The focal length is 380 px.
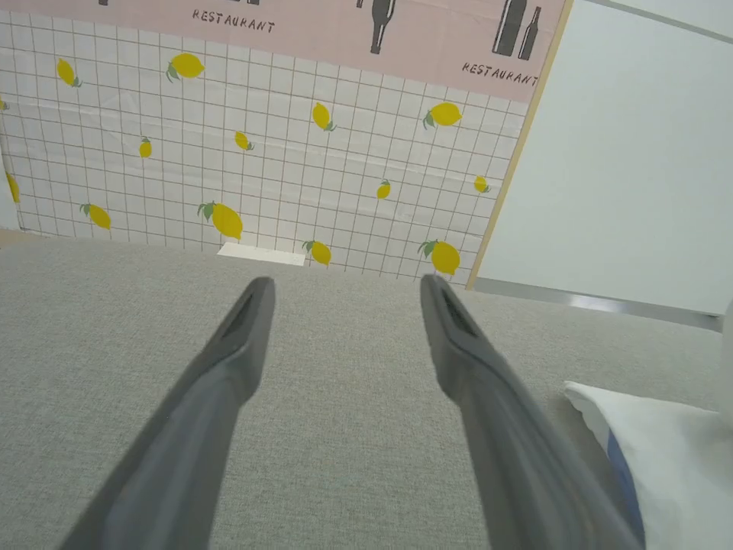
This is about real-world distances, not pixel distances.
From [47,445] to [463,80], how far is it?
93.0 centimetres

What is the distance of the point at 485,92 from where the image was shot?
86.2cm

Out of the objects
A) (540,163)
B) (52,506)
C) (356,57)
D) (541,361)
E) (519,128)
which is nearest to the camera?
(52,506)

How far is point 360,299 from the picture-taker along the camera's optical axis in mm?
445

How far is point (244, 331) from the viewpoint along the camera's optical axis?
0.089 metres

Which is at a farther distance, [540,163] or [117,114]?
[540,163]

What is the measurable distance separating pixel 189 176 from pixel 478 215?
74.7 cm

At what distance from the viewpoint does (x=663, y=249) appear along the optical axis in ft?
4.178

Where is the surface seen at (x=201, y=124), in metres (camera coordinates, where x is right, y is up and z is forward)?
(-0.393, 0.360, 0.849)

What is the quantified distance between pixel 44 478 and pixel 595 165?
52.31 inches

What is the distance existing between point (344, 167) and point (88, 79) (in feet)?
2.052

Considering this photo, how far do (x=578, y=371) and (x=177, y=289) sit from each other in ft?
1.396

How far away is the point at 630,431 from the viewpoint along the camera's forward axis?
0.292 metres

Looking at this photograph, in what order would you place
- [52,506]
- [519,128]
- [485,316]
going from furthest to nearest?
[519,128] → [485,316] → [52,506]

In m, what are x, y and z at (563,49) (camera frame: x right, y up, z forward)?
(0.505, 0.581, 0.975)

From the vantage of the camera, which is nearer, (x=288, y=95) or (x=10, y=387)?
(x=10, y=387)

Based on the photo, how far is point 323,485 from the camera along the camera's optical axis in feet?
0.787

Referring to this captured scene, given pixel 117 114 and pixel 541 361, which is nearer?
pixel 541 361

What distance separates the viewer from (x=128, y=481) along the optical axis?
0.054 meters

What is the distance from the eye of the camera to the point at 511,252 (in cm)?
123.9

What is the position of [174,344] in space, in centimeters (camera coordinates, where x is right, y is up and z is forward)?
(-16.7, -6.0, 31.5)

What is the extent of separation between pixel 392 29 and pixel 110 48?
0.622 meters

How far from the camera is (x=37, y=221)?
948 mm
